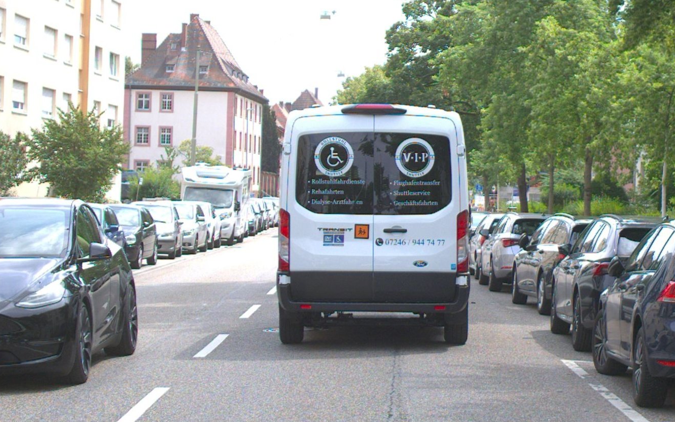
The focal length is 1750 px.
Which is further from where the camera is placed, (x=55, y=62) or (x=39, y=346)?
(x=55, y=62)

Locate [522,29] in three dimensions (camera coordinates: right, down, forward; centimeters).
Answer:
(606, -588, 5683)

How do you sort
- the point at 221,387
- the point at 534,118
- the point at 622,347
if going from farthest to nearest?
the point at 534,118
the point at 622,347
the point at 221,387

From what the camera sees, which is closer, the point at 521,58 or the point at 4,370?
the point at 4,370

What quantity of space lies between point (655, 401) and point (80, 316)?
4.99 meters

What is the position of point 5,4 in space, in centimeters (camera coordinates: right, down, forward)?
(-1321, -818, 6999)

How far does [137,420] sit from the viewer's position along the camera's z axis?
12.3 meters

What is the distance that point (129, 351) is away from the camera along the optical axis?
59.2 ft

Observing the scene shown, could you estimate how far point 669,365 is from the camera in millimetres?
12593

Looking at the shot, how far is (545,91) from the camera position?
58743mm

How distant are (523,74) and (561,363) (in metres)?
42.8

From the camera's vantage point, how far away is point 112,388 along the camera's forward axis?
14383 mm

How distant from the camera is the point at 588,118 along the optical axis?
5454 cm

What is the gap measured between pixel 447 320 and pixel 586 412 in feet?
16.5

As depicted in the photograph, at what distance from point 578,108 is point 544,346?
119 feet

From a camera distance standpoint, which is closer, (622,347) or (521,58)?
(622,347)

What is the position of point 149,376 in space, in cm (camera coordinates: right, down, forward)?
(-164, 143, 1527)

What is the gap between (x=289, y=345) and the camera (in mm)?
18521

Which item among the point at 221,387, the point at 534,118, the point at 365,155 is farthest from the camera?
the point at 534,118

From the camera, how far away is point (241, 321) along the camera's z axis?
21947mm

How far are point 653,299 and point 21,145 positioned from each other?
2046 inches

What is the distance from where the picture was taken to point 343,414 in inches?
496

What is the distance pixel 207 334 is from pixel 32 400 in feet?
21.4
